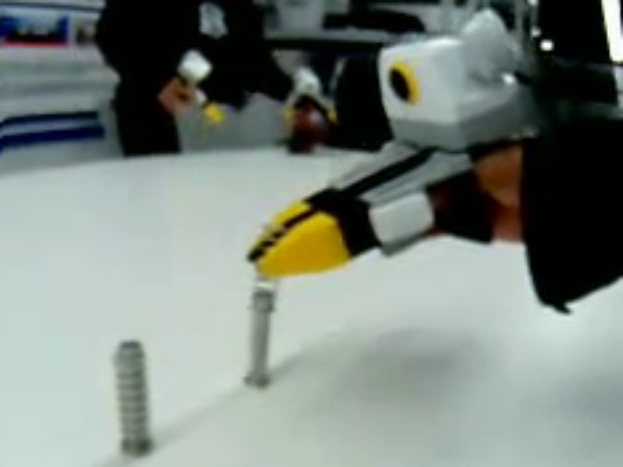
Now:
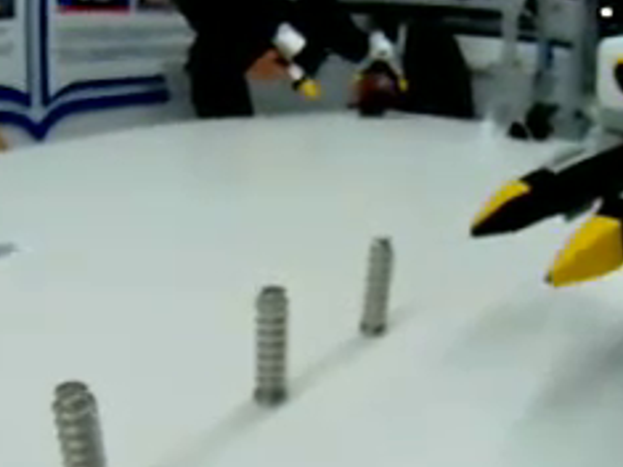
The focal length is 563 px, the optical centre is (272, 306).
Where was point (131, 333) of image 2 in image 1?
[18, 380]
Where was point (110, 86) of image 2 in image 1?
[45, 121]
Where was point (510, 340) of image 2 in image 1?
[396, 386]
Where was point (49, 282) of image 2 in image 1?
out of view
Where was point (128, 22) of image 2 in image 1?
[65, 57]
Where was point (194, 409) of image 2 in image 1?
[66, 458]
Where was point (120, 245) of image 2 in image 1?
[23, 290]
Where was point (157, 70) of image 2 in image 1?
[92, 106]
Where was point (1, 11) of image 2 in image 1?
out of view
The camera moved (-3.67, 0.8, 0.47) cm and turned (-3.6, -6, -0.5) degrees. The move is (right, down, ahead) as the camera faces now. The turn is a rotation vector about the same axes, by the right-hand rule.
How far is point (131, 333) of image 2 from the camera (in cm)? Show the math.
Same point in image 1: (18, 380)
Lens distortion: too large to triangulate
Depth by eye ≈ 33.0 cm
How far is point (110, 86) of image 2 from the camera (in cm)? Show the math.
Same point in image 1: (45, 121)
Lens distortion: too large to triangulate
Depth by eye ≈ 231.1 cm
